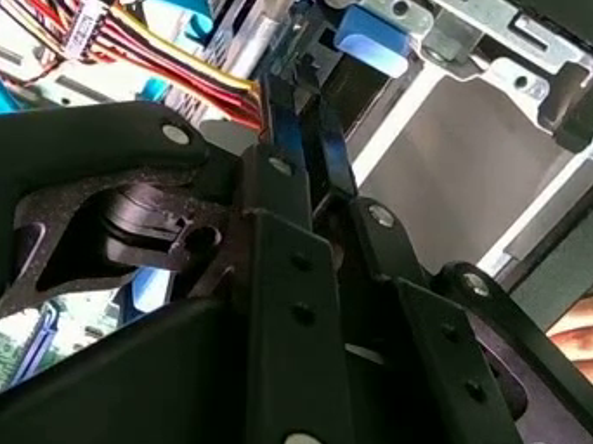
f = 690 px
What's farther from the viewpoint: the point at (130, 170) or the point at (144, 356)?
the point at (130, 170)

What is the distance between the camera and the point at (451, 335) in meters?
about 0.098 meters

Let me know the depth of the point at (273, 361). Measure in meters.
about 0.075 meters

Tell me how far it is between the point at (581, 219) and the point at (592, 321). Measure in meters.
about 0.278 meters

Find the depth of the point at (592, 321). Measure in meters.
about 0.423 meters

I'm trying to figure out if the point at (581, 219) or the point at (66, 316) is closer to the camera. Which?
the point at (581, 219)

